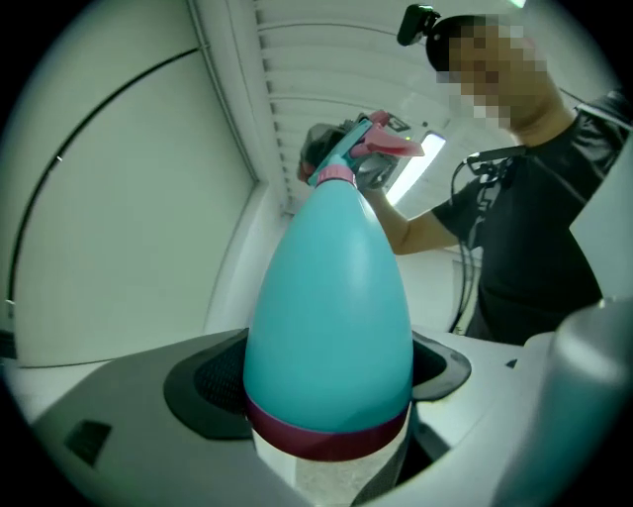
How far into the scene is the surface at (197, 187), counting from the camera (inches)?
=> Around 41.3 in
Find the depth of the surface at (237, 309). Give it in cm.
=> Around 195.5 cm
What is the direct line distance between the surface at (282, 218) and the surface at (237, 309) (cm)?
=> Around 193.8 cm
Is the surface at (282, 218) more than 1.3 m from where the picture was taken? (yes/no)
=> Yes
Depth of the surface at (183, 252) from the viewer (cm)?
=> Around 107.0 cm
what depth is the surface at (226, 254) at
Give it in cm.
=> Around 175.8 cm
